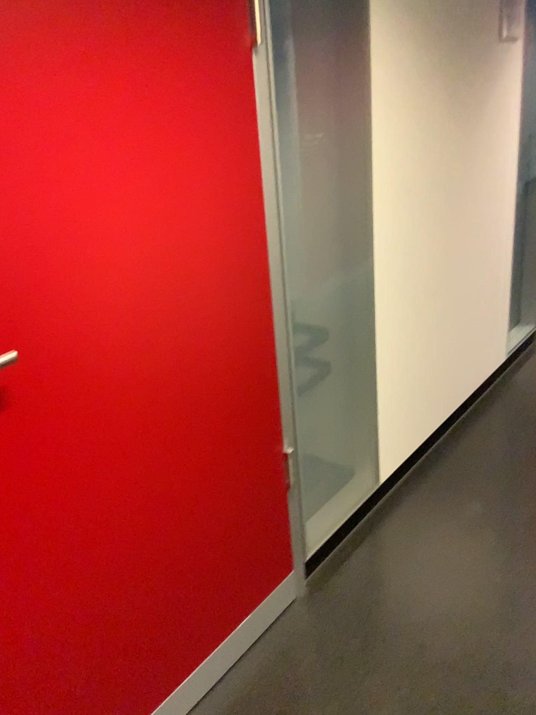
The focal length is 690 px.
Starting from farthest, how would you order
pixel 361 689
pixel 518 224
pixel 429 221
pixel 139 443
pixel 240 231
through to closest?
pixel 518 224 > pixel 429 221 > pixel 361 689 > pixel 240 231 > pixel 139 443

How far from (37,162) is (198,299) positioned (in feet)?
1.60

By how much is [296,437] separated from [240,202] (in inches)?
28.0

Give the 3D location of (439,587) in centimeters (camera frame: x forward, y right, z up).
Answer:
(208, 51, -68)

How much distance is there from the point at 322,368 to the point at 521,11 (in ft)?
6.13

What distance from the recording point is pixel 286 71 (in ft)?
5.45

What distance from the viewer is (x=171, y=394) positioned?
59.1 inches

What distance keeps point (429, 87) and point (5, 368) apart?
174 centimetres

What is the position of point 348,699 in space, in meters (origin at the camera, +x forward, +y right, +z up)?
(1.75, 0.20, -0.85)

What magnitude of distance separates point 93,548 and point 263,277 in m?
0.74

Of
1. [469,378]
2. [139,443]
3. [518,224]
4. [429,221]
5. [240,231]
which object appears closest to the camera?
[139,443]

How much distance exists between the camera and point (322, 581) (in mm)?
2150

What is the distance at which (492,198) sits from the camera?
285cm

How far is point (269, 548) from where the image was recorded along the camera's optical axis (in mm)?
1959

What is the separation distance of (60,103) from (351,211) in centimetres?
107

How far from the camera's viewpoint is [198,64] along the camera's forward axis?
140 cm

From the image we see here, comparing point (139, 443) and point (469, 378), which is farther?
point (469, 378)

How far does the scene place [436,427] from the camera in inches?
112

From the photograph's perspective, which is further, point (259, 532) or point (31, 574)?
point (259, 532)

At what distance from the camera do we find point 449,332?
2761 mm

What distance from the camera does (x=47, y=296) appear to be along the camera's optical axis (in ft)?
3.94

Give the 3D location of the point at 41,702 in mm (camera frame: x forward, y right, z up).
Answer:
(1357, -437, -663)
